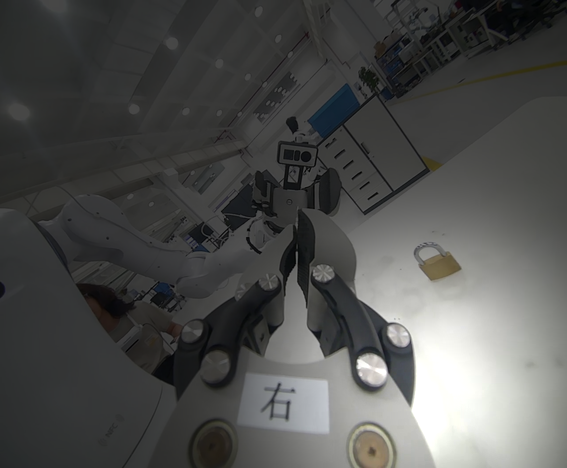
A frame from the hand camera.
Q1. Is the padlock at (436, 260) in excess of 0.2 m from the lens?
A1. yep

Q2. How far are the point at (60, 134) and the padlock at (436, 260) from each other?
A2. Best guess: 4.60 m.

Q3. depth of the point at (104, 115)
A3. About 3.23 m.

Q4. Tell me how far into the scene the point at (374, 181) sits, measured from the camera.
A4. Roughly 1.70 m.

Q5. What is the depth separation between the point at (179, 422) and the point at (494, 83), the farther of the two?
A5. That's about 2.04 m.

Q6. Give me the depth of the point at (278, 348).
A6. Close to 0.45 m.

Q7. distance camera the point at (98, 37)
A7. It's roughly 2.39 m from the lens.

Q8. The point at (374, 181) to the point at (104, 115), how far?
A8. Straight line: 4.21 m.

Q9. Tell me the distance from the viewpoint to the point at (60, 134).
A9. 2.85 m or so.

